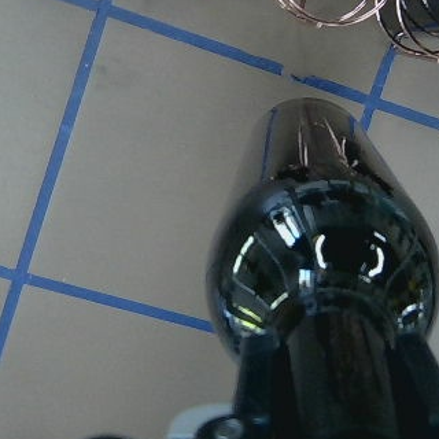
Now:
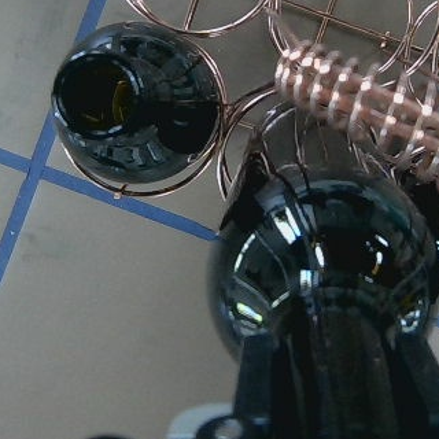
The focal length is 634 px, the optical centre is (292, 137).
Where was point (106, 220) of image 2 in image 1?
[165, 50]
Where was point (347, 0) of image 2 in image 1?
out of view
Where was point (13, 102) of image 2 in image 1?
out of view
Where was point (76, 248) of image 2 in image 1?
[140, 77]
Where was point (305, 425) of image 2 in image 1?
on the gripper
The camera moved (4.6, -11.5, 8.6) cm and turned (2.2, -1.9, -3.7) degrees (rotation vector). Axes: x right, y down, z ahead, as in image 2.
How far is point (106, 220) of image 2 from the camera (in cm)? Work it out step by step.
Same point in image 1: (165, 50)
Lens distortion: small
With the camera's turn undone = (165, 50) rotated by (-2.2, 1.9, 3.7) degrees = (192, 68)
Shift in y = 68 - 220 = -152 px
Pixels from centre = 68 - 137 = -69 px
Depth = (focal length * move down - pixels from centre * move ahead) / shift = (634 * (-11.5) - (-69) * 8.6) / (-152) = (-7291 - (-593.4)) / (-152) = -6697.6 / (-152) = 44.1 cm
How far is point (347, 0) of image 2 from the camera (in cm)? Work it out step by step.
Same point in image 1: out of view, so can't triangulate
Estimated depth ~ 43.1 cm
